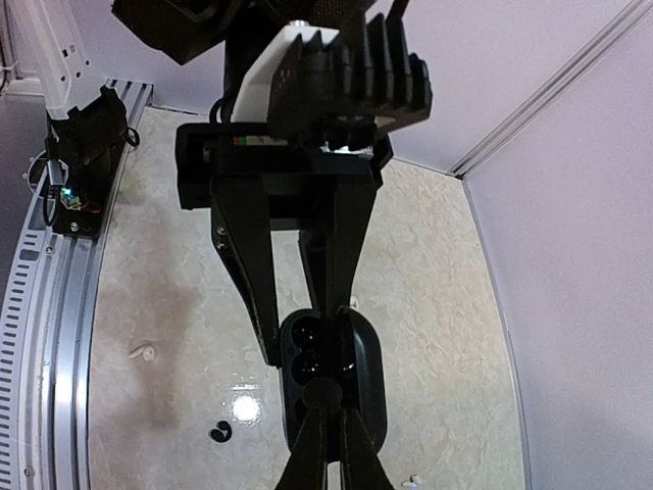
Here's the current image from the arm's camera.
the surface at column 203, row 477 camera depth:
0.32 meters.
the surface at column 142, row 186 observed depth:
0.45 meters.
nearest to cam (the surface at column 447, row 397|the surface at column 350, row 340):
The surface at column 350, row 340.
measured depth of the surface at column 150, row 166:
0.47 meters.
